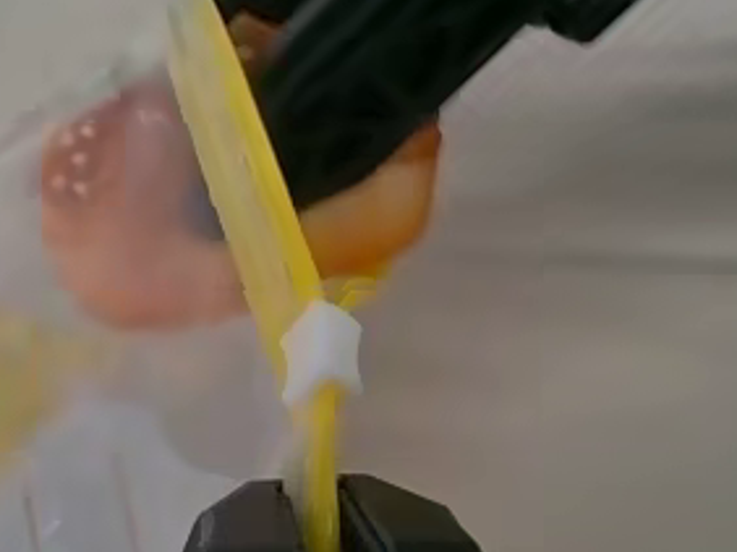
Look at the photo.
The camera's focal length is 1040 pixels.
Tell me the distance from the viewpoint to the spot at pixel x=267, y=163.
I'd estimate 11.8 cm.
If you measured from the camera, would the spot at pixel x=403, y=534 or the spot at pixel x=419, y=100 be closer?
The spot at pixel x=403, y=534, it seems.
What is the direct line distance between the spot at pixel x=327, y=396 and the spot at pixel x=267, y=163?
My estimate is 3.4 cm.
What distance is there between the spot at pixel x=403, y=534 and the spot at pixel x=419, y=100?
It's about 10.8 cm.
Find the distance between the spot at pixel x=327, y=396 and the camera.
It's roughly 9.5 cm from the lens.
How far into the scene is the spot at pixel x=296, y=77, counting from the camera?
It's about 16.4 cm away.
